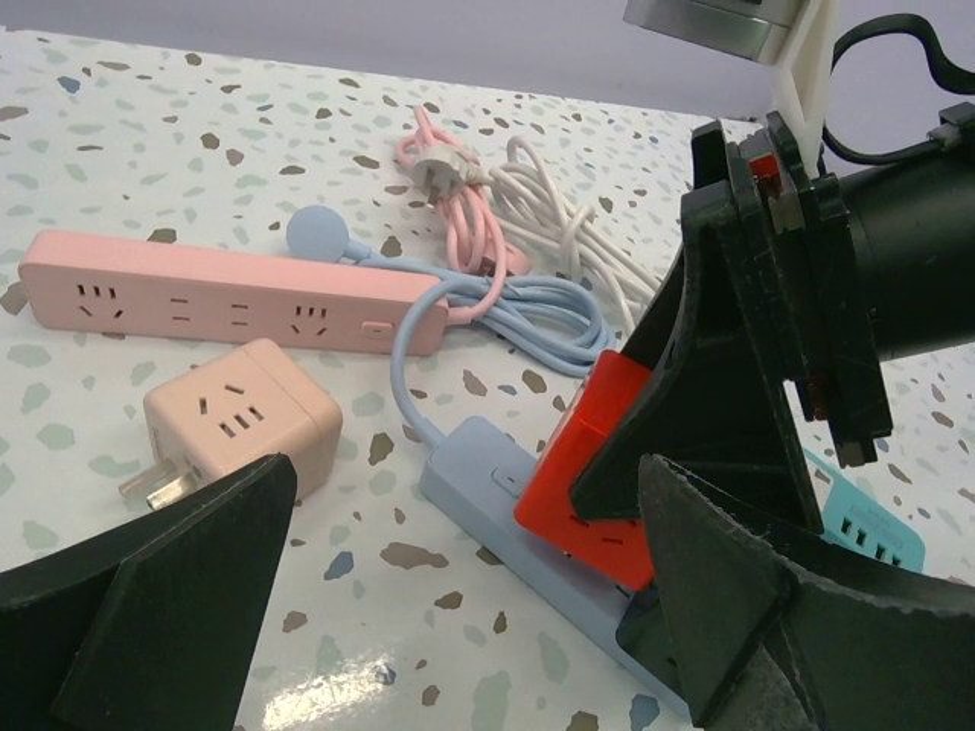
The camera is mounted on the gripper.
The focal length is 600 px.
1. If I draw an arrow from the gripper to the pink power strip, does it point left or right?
left
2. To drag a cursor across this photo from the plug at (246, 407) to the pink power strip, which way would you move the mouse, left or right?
left
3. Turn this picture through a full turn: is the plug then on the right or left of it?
left
